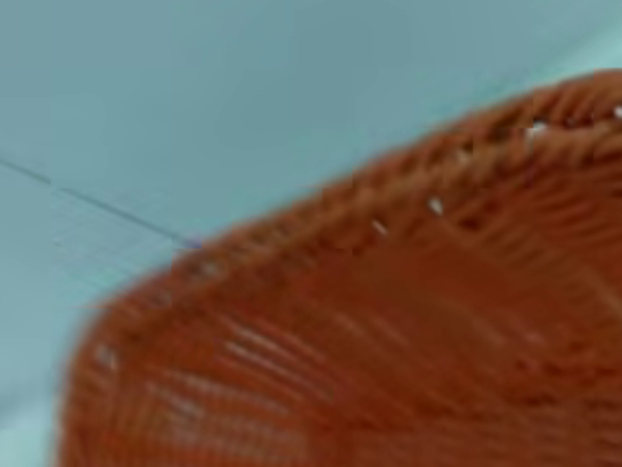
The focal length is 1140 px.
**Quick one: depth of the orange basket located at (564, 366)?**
0.381 metres.

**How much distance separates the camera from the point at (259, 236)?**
0.372 metres.

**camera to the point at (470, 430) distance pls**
0.408 metres.

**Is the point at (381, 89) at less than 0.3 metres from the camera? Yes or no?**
No.

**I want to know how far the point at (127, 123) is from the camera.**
0.487 metres.

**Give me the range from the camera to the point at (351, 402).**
0.428 metres.

